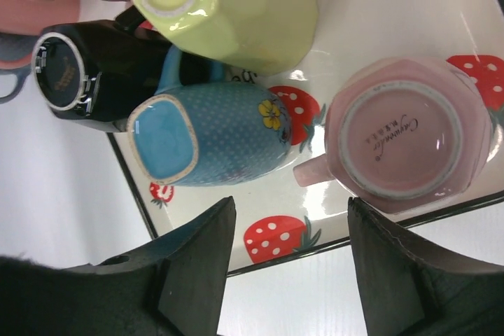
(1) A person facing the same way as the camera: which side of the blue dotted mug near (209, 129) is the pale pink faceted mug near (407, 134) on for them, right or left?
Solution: Right.
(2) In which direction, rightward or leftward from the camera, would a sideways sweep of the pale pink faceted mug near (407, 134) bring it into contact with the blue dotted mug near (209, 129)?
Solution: Leftward.
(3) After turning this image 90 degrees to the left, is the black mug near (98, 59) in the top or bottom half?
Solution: Bottom.
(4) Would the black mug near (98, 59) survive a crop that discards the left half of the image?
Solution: No.
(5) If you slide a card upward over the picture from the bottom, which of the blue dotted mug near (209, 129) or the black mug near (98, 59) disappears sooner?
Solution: The blue dotted mug.
